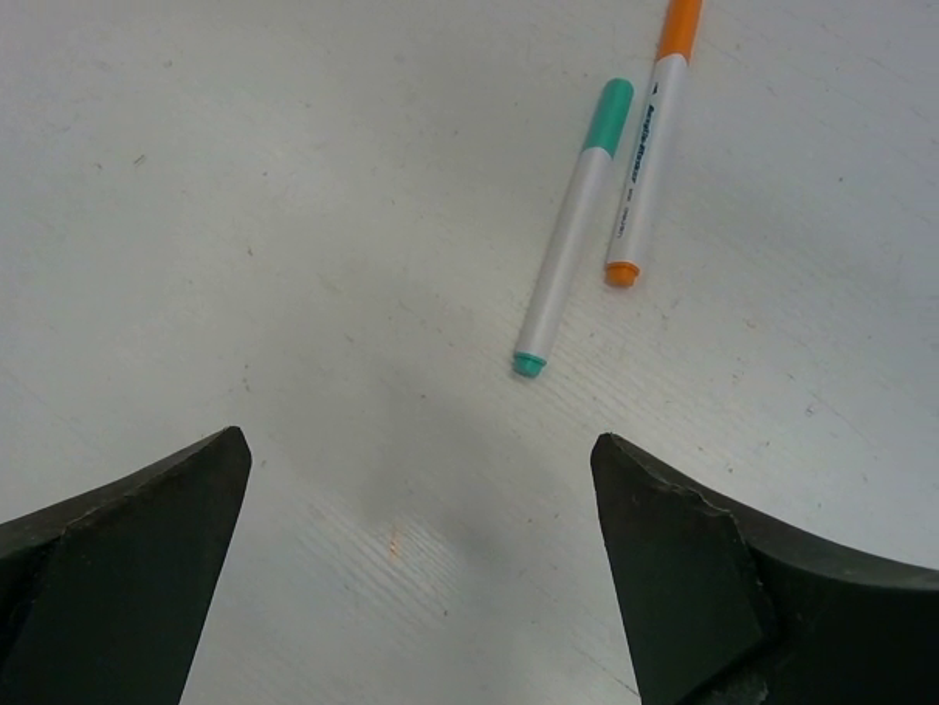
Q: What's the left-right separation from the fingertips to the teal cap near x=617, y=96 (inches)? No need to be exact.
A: 3 inches to the right.
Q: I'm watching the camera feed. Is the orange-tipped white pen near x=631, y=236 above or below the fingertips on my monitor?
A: Above.
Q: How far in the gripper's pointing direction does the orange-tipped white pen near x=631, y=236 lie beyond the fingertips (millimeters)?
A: About 109 millimeters.
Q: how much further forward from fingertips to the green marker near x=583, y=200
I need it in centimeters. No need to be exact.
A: About 13 centimeters.
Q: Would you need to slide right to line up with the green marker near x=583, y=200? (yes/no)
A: Yes.
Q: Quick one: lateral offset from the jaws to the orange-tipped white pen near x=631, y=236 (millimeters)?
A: 78 millimeters to the right.
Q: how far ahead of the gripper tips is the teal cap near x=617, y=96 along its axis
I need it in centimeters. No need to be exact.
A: About 16 centimeters.
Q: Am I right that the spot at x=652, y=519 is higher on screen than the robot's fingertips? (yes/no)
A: No.
